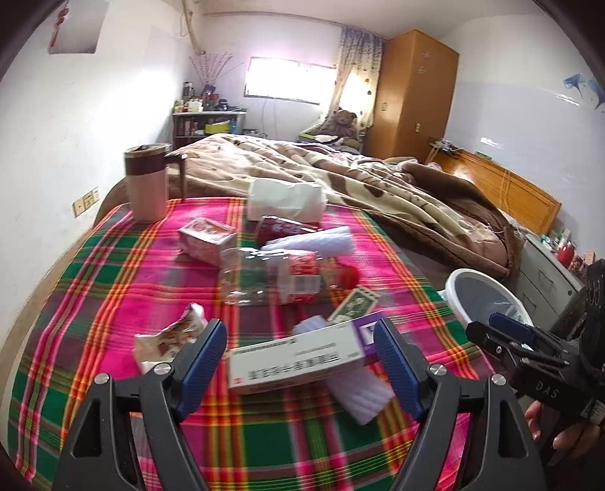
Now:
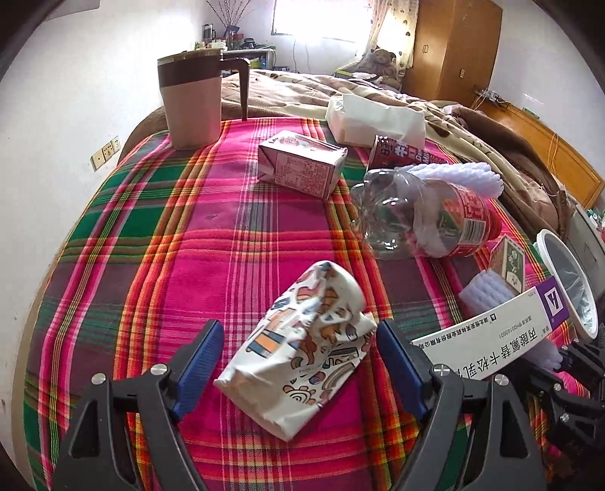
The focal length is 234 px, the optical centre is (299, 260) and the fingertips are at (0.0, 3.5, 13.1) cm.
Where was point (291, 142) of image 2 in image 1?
[199, 227]
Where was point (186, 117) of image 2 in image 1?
[142, 200]
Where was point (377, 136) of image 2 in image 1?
[264, 217]
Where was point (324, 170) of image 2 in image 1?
[214, 248]
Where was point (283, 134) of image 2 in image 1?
[197, 220]
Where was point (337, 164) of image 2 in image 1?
[224, 243]
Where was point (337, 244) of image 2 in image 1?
[216, 296]
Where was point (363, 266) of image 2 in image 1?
[229, 309]
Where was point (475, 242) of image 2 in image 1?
[309, 292]
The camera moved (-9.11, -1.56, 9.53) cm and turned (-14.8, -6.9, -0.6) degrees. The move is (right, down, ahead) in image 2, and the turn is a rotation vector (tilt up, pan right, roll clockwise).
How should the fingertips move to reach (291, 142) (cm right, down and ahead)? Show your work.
Same point in image 1: (199, 227)
Lens distortion: too large to triangulate
Estimated depth ≈ 19.3 cm
Right of the camera ≈ -0.7 cm
Down from the camera ≈ -10.8 cm
From the fingertips = (right, down, depth) - fingertips = (-0.7, -10.8, 19.3) - (0.0, 3.5, 13.1) = (-0.7, -14.3, 6.2) cm
Is that point where the fingertips would close? no
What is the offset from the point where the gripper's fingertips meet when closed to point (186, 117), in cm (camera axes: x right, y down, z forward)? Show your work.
Same point in image 1: (142, 200)
Lens distortion: too large to triangulate
Estimated depth ≈ 22.1 cm
Right of the camera ≈ -13.7 cm
Down from the camera ≈ -17.5 cm
From the fingertips = (right, down, depth) - fingertips = (-13.7, -17.5, 22.1) - (0.0, 3.5, 13.1) = (-13.7, -21.0, 9.0) cm
Is that point where the fingertips would close? no
